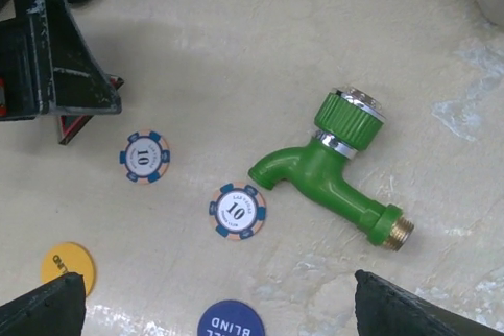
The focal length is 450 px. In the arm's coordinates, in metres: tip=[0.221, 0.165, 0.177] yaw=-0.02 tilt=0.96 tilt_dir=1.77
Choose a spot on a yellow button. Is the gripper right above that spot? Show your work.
Yellow button: pixel (69, 258)
Going straight down, the gripper lands at: (293, 271)
Error right in the picture ≈ -0.171 m
Error up in the picture ≈ 0.009 m
Picture right, in the arm's axes = (cos(yaw), sin(yaw)) = (cos(-0.02), sin(-0.02)) = (1.000, -0.020)
Picture up, in the arm's axes = (-sin(yaw), cos(yaw)) = (0.020, 1.000)
Move = error right · picture right + error up · picture up = -0.171 · (1.000, -0.020) + 0.009 · (0.020, 1.000) = (-0.171, 0.012) m
Goal = tip + move = (0.221, 0.165) + (-0.171, 0.012) = (0.050, 0.177) m
Length of the move = √((-0.171)² + 0.012²) = 0.171 m
Lined up (within 0.02 m)? 0.171 ≥ 0.02, so no
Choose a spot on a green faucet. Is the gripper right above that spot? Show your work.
Green faucet: pixel (349, 121)
Going straight down, the gripper lands at: (293, 271)
Error right in the picture ≈ 0.040 m
Error up in the picture ≈ 0.089 m
Picture right, in the arm's axes = (cos(yaw), sin(yaw)) = (cos(-0.02), sin(-0.02)) = (1.000, -0.020)
Picture up, in the arm's axes = (-sin(yaw), cos(yaw)) = (0.020, 1.000)
Move = error right · picture right + error up · picture up = 0.040 · (1.000, -0.020) + 0.089 · (0.020, 1.000) = (0.042, 0.088) m
Goal = tip + move = (0.221, 0.165) + (0.042, 0.088) = (0.263, 0.253) m
Length of the move = √(0.042² + 0.088²) = 0.098 m
Lined up (within 0.02 m)? 0.098 ≥ 0.02, so no
